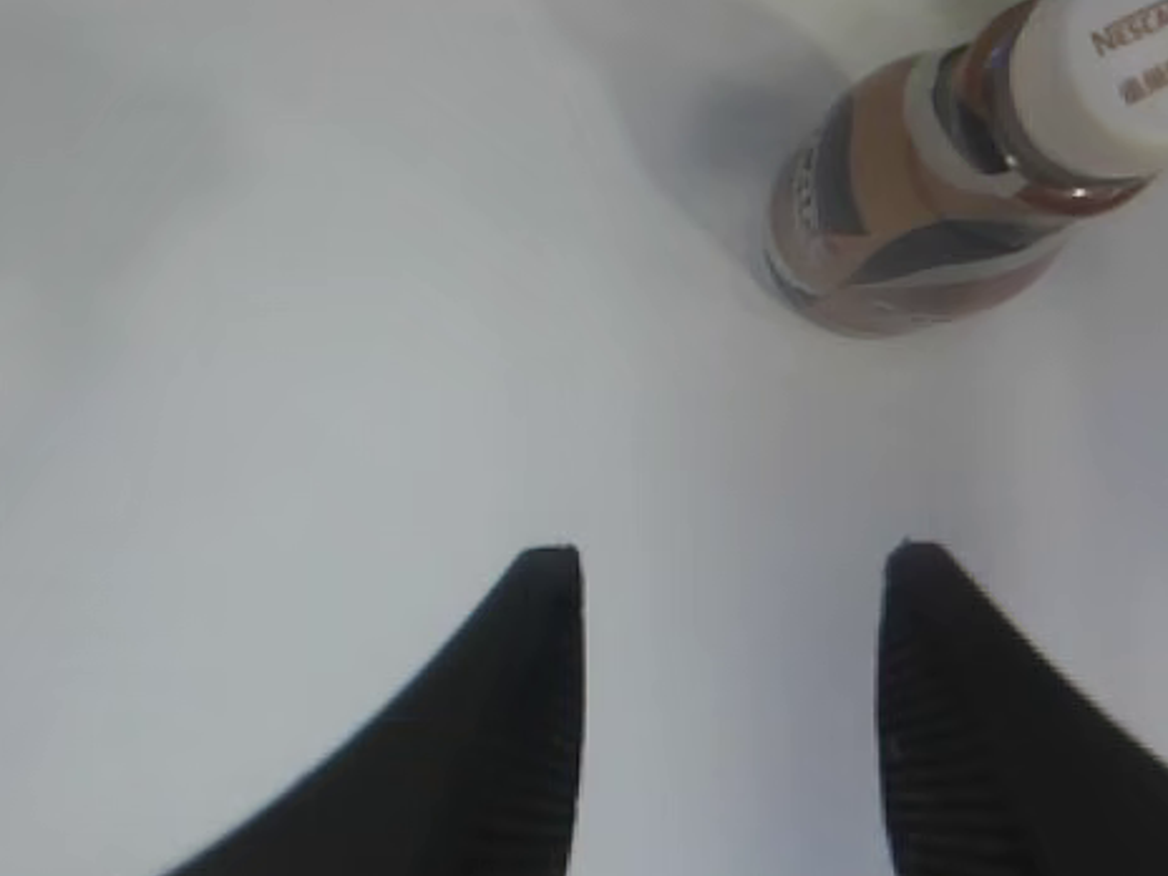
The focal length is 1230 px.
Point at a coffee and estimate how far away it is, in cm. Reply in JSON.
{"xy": [962, 187], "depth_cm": 22.2}
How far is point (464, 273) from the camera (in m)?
0.33
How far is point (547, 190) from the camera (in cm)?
33.4
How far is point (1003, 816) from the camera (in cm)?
7.6
